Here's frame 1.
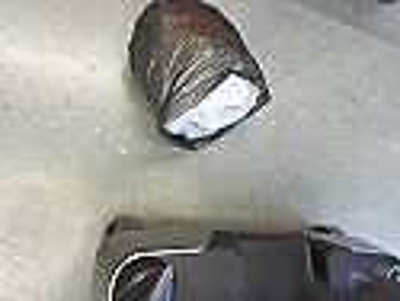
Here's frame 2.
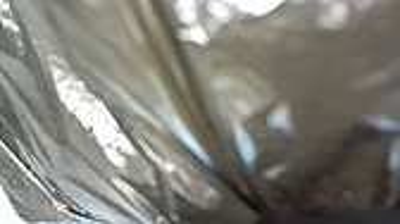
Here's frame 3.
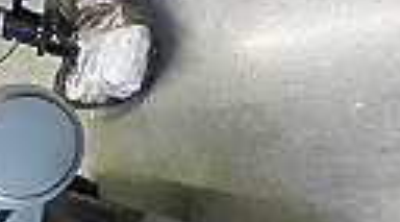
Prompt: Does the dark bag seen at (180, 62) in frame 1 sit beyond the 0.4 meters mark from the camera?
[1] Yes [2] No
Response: [1]

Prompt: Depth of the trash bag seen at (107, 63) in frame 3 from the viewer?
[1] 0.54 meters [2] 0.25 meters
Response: [1]

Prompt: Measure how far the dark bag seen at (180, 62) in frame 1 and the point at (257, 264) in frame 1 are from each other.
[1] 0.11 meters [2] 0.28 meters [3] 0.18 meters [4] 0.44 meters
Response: [4]

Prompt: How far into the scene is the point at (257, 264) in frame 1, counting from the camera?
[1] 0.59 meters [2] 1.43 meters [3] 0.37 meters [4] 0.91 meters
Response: [1]

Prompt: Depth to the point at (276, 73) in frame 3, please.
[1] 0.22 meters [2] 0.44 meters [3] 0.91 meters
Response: [2]

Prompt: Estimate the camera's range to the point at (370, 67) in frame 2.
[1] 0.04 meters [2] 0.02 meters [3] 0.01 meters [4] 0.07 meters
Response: [4]

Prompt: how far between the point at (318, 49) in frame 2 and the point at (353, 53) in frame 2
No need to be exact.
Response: 0.01 meters.

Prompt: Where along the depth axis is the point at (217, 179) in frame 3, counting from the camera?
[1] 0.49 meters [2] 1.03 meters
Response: [1]

